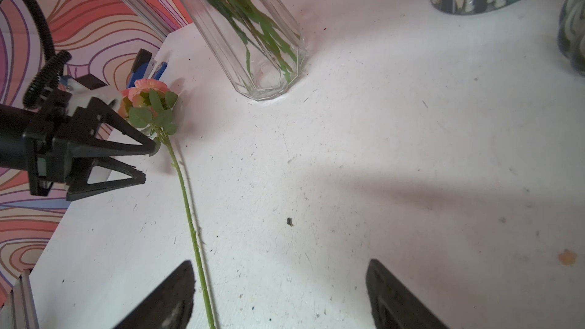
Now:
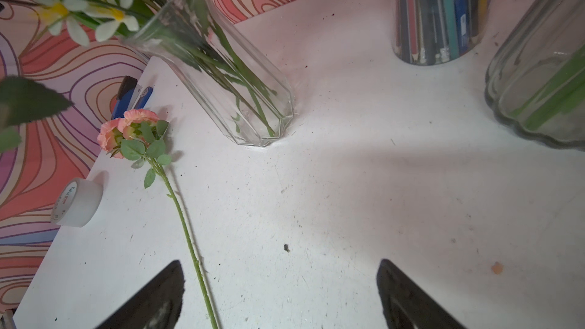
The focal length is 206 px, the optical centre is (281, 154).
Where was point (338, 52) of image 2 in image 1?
[362, 10]
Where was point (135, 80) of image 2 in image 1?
[150, 54]
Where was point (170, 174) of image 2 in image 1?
[176, 144]
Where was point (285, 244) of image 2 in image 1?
[289, 218]
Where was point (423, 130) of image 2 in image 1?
[465, 89]
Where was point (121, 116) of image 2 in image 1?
[132, 85]
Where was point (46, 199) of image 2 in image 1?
hidden
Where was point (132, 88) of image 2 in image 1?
[147, 61]
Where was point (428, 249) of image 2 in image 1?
[467, 229]
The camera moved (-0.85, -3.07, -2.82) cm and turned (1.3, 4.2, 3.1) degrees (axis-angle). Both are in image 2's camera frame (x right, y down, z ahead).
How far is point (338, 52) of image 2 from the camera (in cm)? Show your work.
Same point in image 1: (362, 10)
Lens distortion: small, but non-square pixels can throw off triangulation
Estimated depth ≈ 30.0 cm
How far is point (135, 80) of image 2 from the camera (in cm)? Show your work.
Same point in image 1: (150, 54)
Lens distortion: small, but non-square pixels can throw off triangulation
Estimated depth ≈ 54.1 cm
